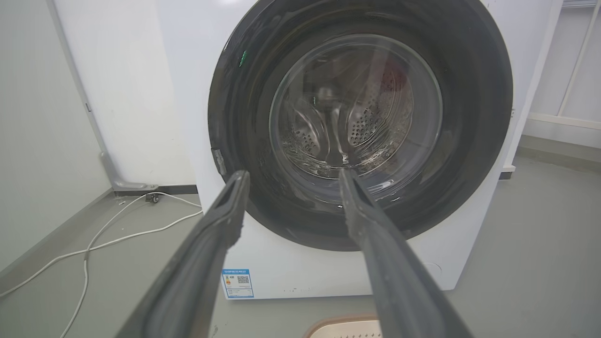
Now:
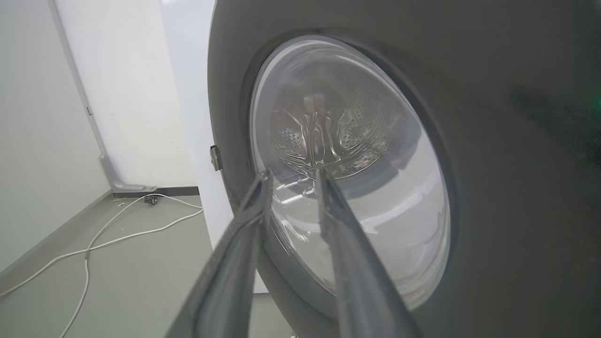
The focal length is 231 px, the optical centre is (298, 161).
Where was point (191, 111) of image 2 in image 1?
[188, 107]
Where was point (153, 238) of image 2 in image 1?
[154, 238]
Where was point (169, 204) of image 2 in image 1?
[171, 203]
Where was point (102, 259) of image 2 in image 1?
[101, 260]
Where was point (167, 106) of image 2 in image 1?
[168, 102]
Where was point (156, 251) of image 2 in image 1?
[156, 252]
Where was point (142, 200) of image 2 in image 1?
[144, 198]
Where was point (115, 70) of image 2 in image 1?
[114, 65]
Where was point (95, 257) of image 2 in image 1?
[94, 258]
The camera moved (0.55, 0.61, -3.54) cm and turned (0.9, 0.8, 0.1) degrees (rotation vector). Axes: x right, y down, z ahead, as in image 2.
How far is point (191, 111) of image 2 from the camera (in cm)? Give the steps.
Same point in image 1: (188, 107)
Lens distortion: small
Corrected for the turn = (188, 107) rotated by (-0.9, -0.8, -0.1) degrees = (184, 111)
Shift in x = 184 - 191 = -7 px, too small to triangulate
Depth by eye ≈ 42.4 cm
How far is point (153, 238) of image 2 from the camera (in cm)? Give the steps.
Same point in image 1: (154, 238)
Lens distortion: small
Corrected for the turn = (154, 238) rotated by (-0.9, -0.8, -0.1) degrees = (149, 243)
Shift in y = 243 - 238 = 5 px, too small to triangulate
Depth by eye ≈ 89.7 cm
